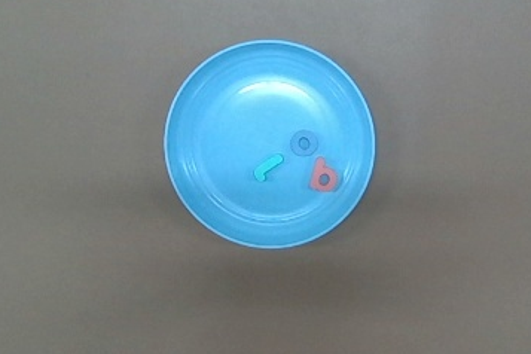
- Checking: how far is the blue plate from my camera right now in cm? Round it.
- 56 cm
- i wonder if the blue plate is wider than 40 cm
Write 1 for yes and 0 for no.
- 0
